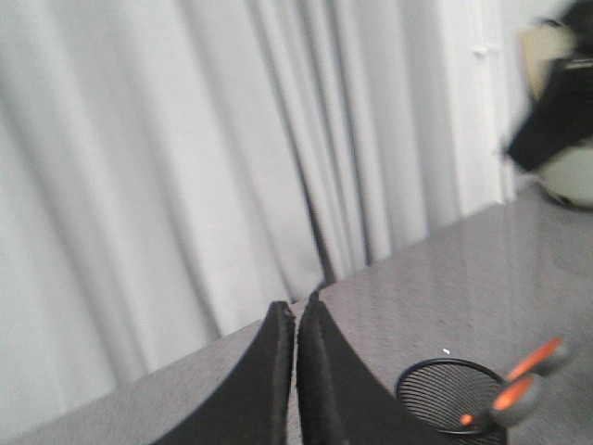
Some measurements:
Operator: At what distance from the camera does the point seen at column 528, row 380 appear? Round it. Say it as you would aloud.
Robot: Thirty-three centimetres
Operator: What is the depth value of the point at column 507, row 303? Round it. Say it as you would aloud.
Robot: Sixty-three centimetres
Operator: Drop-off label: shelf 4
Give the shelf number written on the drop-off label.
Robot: Shelf 4
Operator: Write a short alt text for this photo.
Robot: A dark mesh cup with an orange-and-grey object by it on a grey surface, in front of a pale curtain.
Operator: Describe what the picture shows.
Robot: A tilted view shows a grey tabletop with a black mesh holder, an orange-and-grey item, dark gripper parts at the bottom, a blurry dark shape at the right and light curtains behind.
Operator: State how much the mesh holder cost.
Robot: The price of the mesh holder can't be told from the photo.
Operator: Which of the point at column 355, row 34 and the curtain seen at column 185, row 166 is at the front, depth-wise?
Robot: The curtain seen at column 185, row 166
